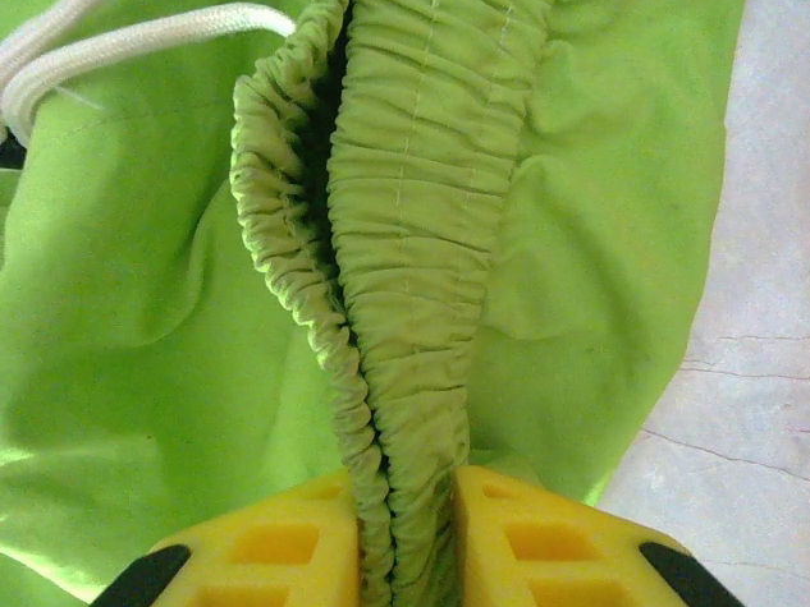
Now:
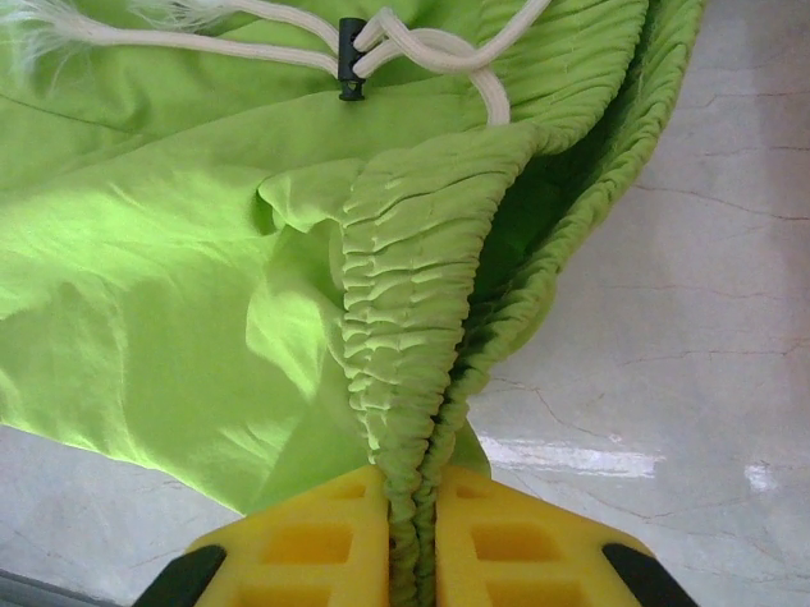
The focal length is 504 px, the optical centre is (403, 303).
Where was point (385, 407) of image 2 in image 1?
moved
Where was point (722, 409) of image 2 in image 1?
out of view
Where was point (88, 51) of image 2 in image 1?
out of view
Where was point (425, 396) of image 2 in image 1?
moved
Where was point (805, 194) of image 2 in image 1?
out of view
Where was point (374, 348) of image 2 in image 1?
moved
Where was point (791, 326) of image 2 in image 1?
out of view
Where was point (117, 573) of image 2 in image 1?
out of view
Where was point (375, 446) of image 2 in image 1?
moved
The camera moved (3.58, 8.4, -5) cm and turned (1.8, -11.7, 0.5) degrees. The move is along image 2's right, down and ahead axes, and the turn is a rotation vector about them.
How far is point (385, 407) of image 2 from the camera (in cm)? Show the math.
Match in image 1: it moved, so can't triangulate
Depth by eye ≈ 8.4 cm
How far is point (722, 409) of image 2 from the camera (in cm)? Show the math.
Match in image 1: out of view, so can't triangulate
Depth by eye ≈ 17.0 cm
